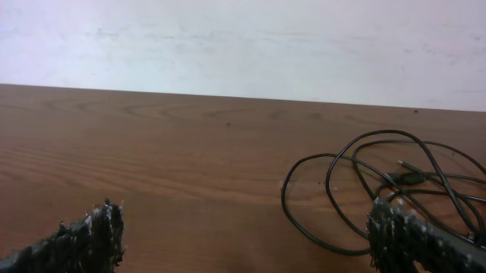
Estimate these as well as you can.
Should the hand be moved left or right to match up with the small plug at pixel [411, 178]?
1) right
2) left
1)

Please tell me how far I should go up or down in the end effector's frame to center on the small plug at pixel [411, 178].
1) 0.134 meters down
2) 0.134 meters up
1)

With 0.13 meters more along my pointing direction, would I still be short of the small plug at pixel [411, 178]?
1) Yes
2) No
1)

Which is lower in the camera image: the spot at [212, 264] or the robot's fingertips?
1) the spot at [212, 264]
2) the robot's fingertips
1)

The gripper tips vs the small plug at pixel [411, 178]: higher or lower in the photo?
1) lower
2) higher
1)

